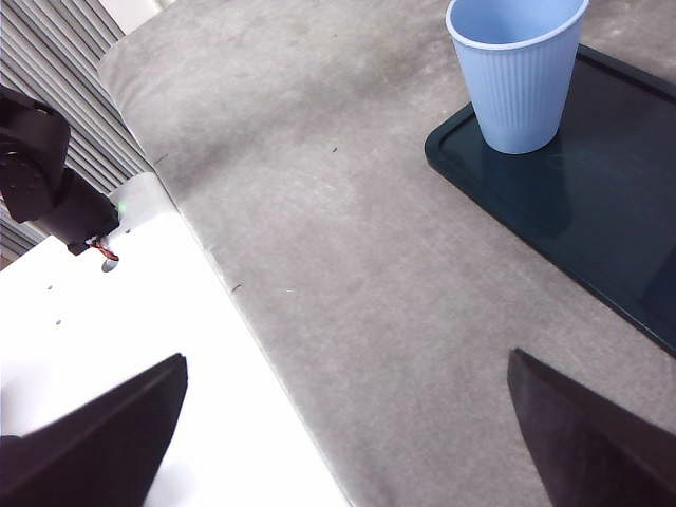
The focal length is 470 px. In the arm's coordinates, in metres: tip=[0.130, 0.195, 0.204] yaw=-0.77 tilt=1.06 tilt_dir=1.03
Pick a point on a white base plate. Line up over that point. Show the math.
White base plate: pixel (127, 349)
Spot straight below the gripper: (467, 495)
Gap right in the picture ≈ -0.259 m
Gap up in the picture ≈ 0.121 m
Picture right, in the arm's axes = (cos(yaw), sin(yaw)) = (cos(-0.77), sin(-0.77)) = (0.718, -0.696)
Picture up, in the arm's axes = (-sin(yaw), cos(yaw)) = (0.696, 0.718)
Move = gap right * picture right + gap up * picture up = -0.259 * (0.718, -0.696) + 0.121 * (0.696, 0.718) = (-0.102, 0.267) m
Goal = tip + move = (0.130, 0.195) + (-0.102, 0.267) = (0.028, 0.462) m
Length of the move = sqrt((-0.102)^2 + 0.267^2) = 0.286 m
Lined up before the move (within 0.02 m)? 0.286 >= 0.02, so no
